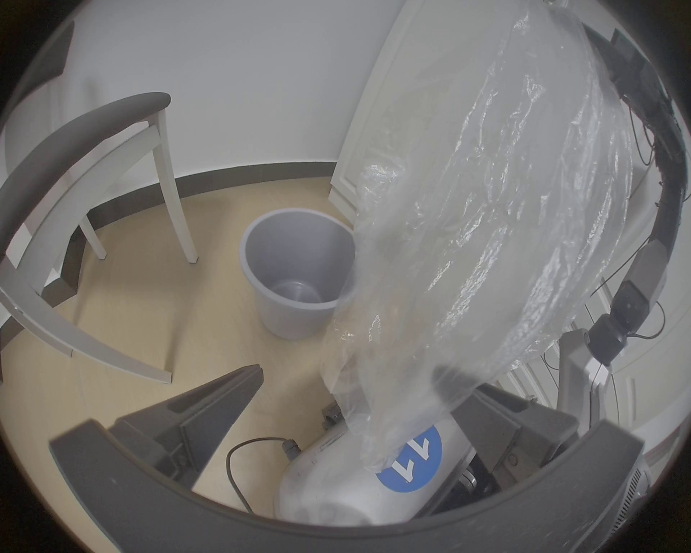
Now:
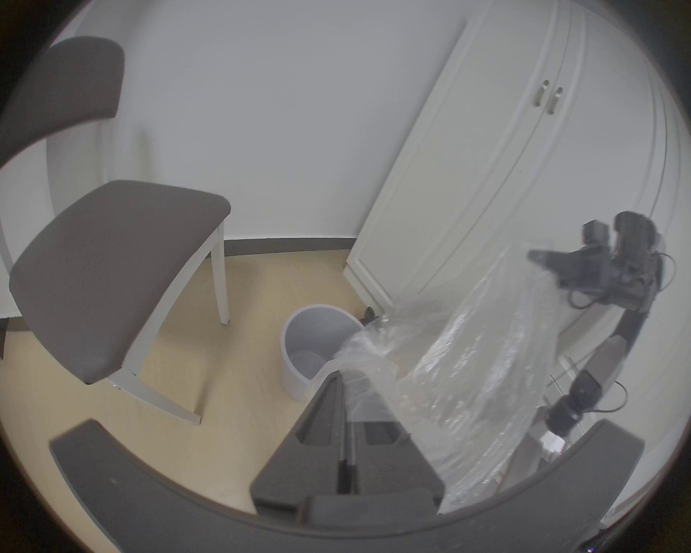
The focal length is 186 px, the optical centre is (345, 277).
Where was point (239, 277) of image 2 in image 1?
[208, 213]
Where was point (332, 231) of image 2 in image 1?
[312, 153]
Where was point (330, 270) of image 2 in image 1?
[313, 196]
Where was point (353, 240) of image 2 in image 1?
[336, 161]
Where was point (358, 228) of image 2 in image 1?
[340, 146]
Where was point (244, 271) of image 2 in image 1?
[213, 206]
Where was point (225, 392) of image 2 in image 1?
[196, 340]
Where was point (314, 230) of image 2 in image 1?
[291, 153]
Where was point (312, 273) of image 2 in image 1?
[292, 200]
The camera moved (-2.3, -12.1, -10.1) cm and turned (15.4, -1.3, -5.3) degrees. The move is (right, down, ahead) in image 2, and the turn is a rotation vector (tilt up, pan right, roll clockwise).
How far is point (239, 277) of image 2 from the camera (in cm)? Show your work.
In image 1: (208, 213)
Lens distortion: too large to triangulate
Depth ≈ 73.8 cm
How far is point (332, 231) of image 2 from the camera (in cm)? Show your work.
In image 1: (312, 153)
Lens distortion: too large to triangulate
Depth ≈ 105.3 cm
